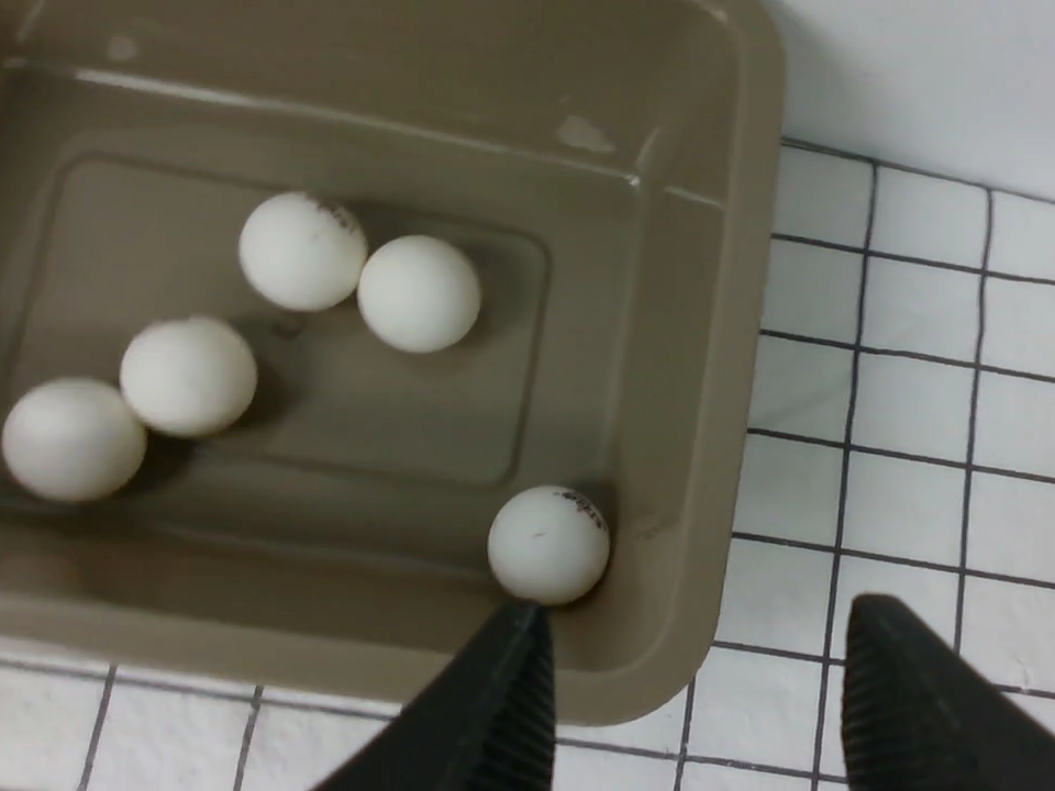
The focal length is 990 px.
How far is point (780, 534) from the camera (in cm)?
36.6
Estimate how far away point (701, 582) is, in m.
0.268
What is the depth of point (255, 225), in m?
0.326
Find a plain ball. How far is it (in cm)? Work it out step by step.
Position in the image: (71, 430)
Endpoints: (34, 389), (108, 494)
Size in the image = √((108 − 34)² + (494 − 389)²) = 128 px
Actual size ≈ 3.9 cm
Distance = focal length × actual size ÷ size in the image = 990 × 3.9 ÷ 128 = 30.2 cm
